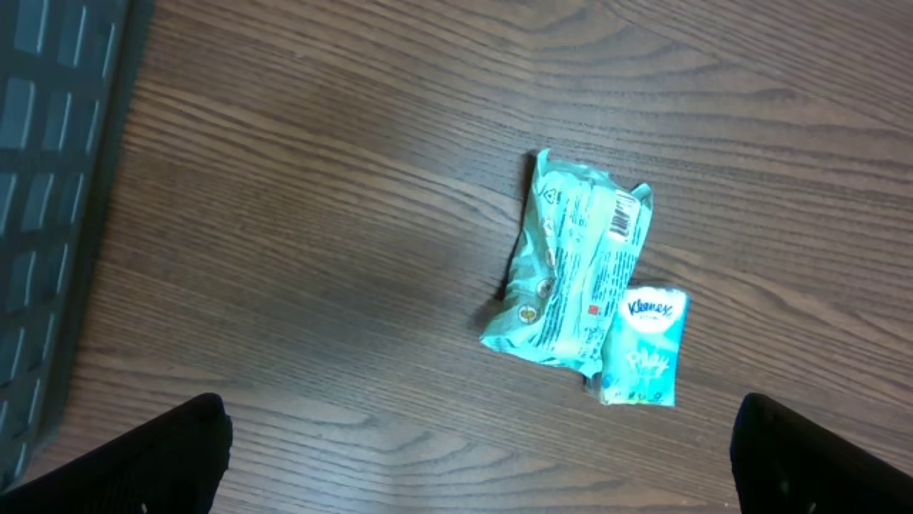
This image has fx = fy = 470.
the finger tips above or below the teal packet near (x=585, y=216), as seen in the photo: below
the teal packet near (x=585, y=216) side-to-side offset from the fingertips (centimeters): right by 7
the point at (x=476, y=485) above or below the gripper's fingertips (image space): below
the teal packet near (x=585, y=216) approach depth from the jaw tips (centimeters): 18
